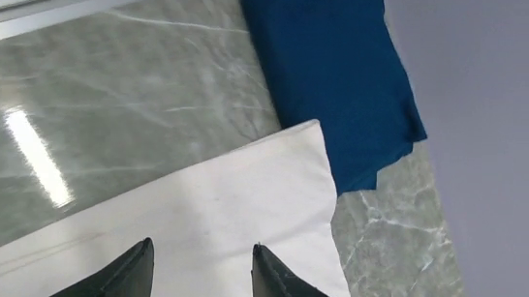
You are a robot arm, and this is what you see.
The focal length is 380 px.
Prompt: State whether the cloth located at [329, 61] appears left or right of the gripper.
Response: right

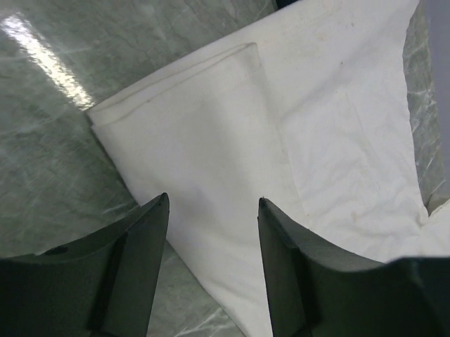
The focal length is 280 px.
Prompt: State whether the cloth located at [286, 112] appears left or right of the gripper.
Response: right

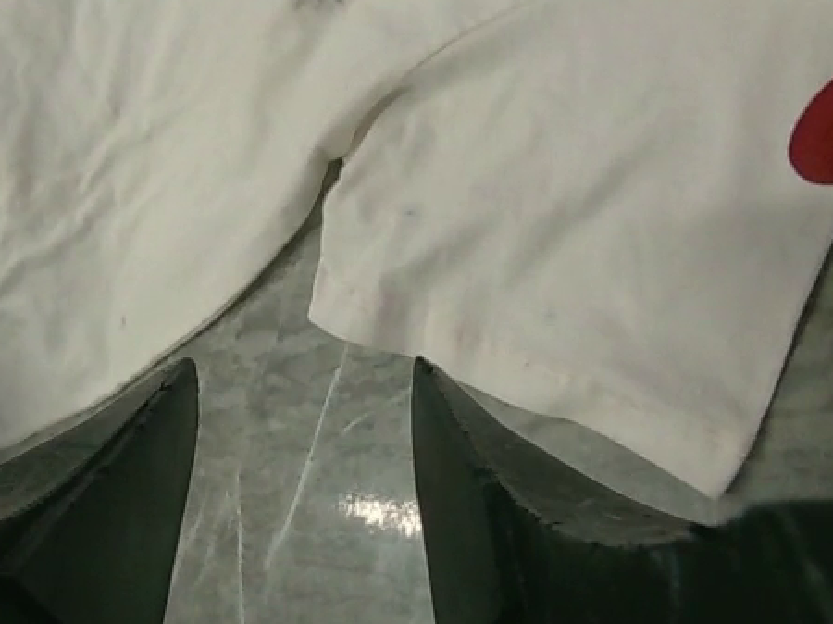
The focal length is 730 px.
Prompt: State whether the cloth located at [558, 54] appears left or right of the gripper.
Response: right

